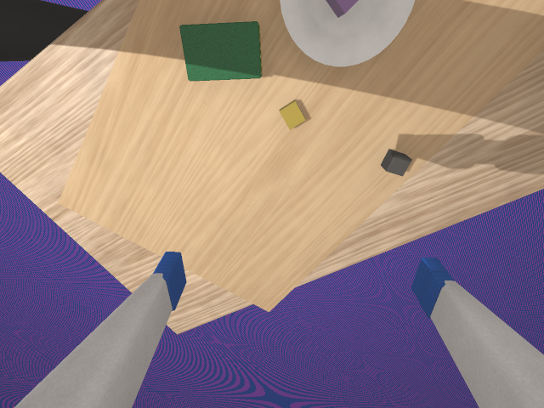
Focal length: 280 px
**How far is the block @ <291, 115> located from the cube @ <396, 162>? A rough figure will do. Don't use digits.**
sixteen centimetres

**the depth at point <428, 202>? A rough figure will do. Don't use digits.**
forty-five centimetres

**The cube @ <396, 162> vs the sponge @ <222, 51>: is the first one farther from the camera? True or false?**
true

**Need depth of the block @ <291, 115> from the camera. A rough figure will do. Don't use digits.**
thirty-seven centimetres

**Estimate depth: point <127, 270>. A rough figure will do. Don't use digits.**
fifty-three centimetres

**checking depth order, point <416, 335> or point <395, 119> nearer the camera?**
point <395, 119>

